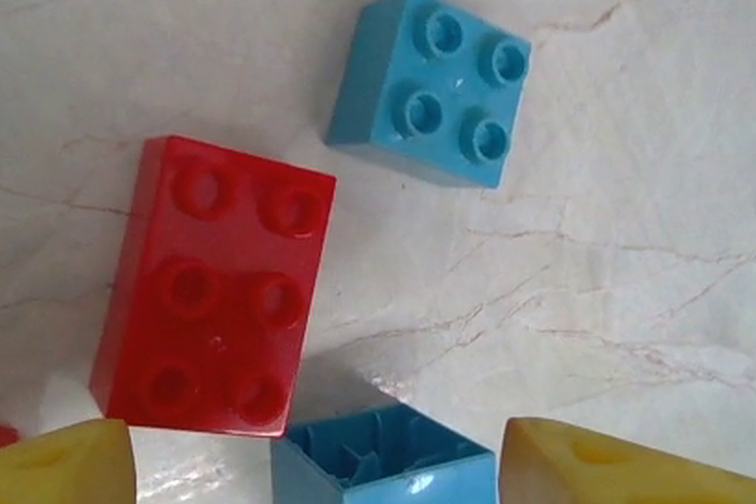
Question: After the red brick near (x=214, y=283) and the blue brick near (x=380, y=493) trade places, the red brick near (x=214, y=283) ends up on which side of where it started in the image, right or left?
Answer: right

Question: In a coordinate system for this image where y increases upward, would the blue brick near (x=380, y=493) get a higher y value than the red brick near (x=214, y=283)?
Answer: no

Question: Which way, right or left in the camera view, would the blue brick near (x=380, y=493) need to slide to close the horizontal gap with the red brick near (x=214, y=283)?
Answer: left

